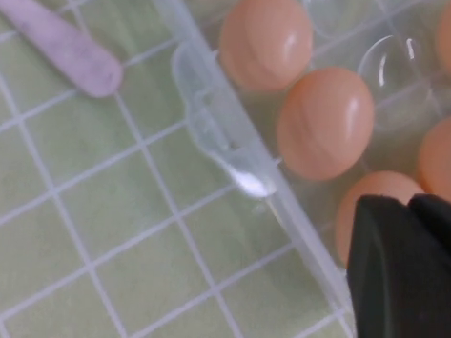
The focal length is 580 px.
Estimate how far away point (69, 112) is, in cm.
29.1
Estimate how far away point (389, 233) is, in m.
0.095
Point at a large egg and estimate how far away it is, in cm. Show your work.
Position in the image: (266, 32)
Opposite edges: (220, 41), (312, 41)
Apparent size = 312 - 220 = 92 px
Actual size ≈ 4.1 cm
Distance from the camera = focal length × actual size / apparent size = 580 × 4.1 / 92 = 25.8 cm
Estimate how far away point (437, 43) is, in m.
0.285
